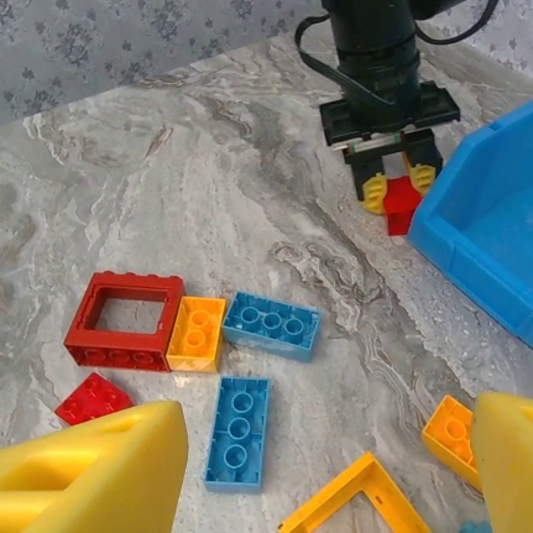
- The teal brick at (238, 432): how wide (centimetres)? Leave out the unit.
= 3.1
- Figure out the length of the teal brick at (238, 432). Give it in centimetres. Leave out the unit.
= 6.6
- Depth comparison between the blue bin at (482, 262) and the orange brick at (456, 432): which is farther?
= blue bin
